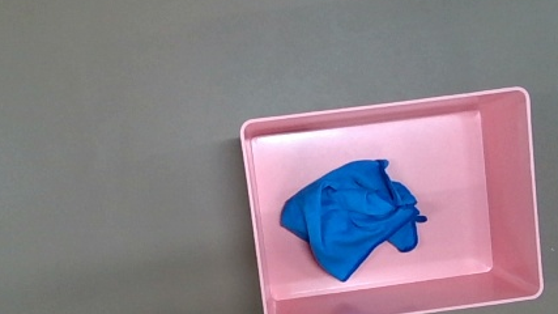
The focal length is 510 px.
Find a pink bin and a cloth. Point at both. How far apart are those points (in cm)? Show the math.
Pink bin: at (456, 148), depth ≈ 65.7 cm
Cloth: at (356, 209), depth ≈ 63.5 cm
Gap across the image ≈ 15.8 cm
Depth gap = 65.7 - 63.5 = 2.2 cm
Total distance = √(gap across the image² + depth gap²) = √(15.8² + 2.2²) = 16.0 cm
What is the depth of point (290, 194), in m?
0.659
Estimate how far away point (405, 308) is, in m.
0.616
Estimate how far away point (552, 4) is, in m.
0.643
